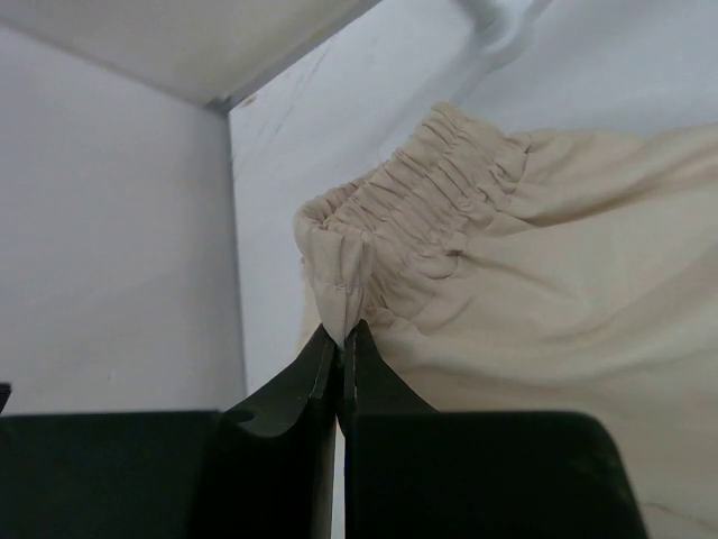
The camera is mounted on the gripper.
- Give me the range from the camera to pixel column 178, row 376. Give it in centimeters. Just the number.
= 65.5
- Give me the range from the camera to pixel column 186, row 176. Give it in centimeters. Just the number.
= 73.3
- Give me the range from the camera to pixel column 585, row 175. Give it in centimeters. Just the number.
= 31.8
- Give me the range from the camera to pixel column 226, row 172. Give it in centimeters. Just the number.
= 80.2
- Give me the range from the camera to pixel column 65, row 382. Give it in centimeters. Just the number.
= 53.8
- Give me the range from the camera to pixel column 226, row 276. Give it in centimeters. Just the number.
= 75.7
